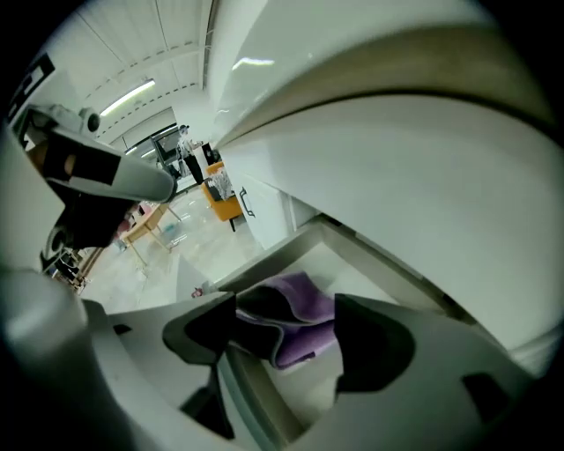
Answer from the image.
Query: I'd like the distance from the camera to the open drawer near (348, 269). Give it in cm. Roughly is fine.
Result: Approximately 21 centimeters.
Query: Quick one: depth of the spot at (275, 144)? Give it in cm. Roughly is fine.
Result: Approximately 14 centimeters.
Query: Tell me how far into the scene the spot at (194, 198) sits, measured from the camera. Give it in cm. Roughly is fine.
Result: Approximately 254 centimeters.
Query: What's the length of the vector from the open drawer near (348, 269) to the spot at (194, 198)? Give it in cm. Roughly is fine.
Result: Approximately 319 centimeters.
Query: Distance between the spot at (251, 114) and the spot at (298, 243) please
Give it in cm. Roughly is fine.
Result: Approximately 19 centimeters.
